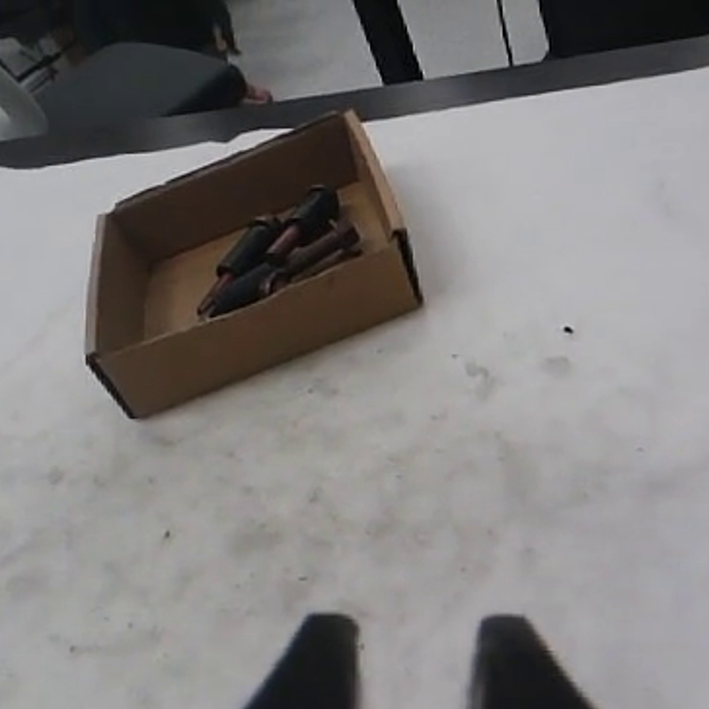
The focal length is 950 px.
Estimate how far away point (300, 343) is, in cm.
43.6
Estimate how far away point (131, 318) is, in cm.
48.9
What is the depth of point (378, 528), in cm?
34.8
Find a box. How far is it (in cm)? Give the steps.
Pixel: (156, 357)
Edges: (86, 329), (396, 202)
Span in the image = sqrt((396 - 86)**2 + (329 - 202)**2) = 335 px
Physical span ~ 15.3 cm
Distance from the camera = focal length * physical span / span in the image = 950 * 15.3 / 335 = 43.4 cm
